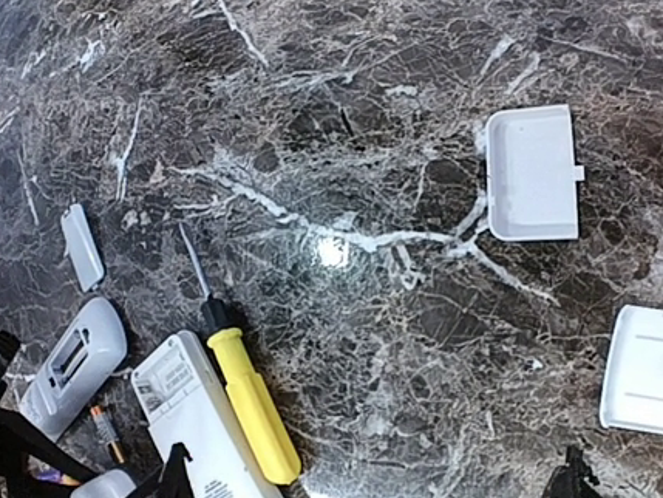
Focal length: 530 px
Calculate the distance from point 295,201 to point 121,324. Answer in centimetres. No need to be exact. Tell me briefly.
Between point 295,201 and point 121,324, the distance is 14 cm.

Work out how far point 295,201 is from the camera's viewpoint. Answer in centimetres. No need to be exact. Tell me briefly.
Measured from the camera, point 295,201 is 27 cm away.

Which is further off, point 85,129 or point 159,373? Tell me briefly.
Of point 85,129 and point 159,373, the one farther from the camera is point 85,129.

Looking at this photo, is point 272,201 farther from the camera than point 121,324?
No

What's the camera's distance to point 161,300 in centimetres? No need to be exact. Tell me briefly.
The estimated depth of point 161,300 from the camera is 31 cm.

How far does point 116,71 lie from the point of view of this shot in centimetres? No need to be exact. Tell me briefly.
Relative to the camera, point 116,71 sits at a depth of 35 cm.

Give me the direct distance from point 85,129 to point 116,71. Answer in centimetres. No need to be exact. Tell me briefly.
The direct distance between point 85,129 and point 116,71 works out to 5 cm.

